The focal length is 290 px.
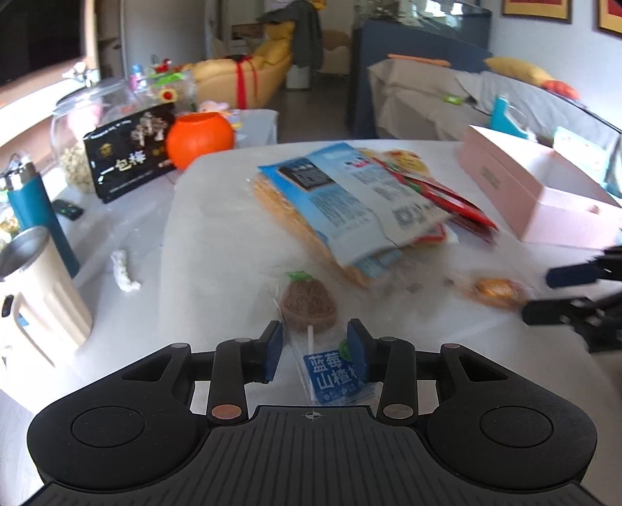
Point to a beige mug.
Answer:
(34, 287)

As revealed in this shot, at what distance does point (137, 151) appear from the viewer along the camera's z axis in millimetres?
533

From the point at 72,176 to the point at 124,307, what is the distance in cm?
43.8

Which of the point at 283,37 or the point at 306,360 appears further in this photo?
the point at 283,37

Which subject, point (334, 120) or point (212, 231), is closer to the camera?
point (212, 231)

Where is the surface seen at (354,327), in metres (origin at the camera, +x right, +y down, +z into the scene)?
(0.018, 0.030, 0.122)

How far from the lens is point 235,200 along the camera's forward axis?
28.7 cm

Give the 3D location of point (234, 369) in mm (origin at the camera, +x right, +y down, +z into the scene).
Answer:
(-23, 33, 80)

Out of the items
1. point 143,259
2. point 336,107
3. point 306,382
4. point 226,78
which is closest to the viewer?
point 306,382

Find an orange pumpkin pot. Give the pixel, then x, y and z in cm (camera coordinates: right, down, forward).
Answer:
(199,138), at (-22.7, -24.0, 52.2)

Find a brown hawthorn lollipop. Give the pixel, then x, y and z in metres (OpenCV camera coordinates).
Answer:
(309, 307), at (-0.002, 0.031, 0.180)

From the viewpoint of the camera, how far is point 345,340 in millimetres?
156

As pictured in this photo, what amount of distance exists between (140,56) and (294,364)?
354.5cm

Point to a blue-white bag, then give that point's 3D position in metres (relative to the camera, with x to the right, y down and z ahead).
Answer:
(350,194), at (0.026, -0.043, 0.196)

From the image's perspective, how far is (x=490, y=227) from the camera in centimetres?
26.5

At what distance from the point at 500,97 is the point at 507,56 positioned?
1.05m

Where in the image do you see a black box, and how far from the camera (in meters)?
(128, 155), 0.519 meters

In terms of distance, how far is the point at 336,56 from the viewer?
2425mm

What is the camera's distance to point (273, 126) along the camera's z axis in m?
0.95

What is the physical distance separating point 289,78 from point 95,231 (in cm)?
387.9

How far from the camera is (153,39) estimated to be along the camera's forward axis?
7.556 feet

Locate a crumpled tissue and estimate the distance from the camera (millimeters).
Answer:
(122, 269), 351 millimeters

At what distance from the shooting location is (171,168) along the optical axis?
1.986ft
